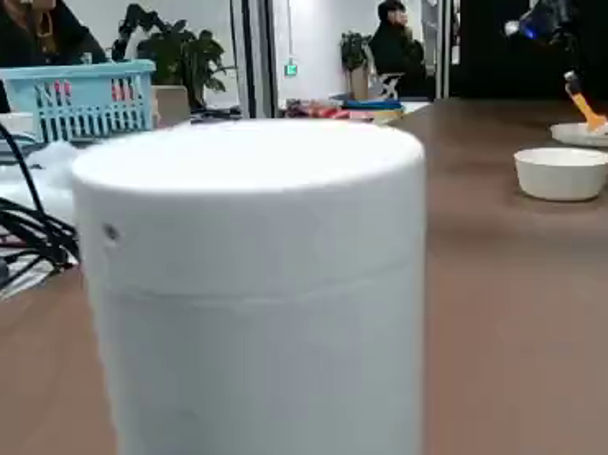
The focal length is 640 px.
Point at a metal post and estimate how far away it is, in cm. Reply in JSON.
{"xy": [250, 61], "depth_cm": 82.3}
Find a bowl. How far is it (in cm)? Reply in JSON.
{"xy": [552, 173], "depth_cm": 75.1}
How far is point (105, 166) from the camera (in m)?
0.097
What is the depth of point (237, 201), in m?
0.084
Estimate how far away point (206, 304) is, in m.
0.089
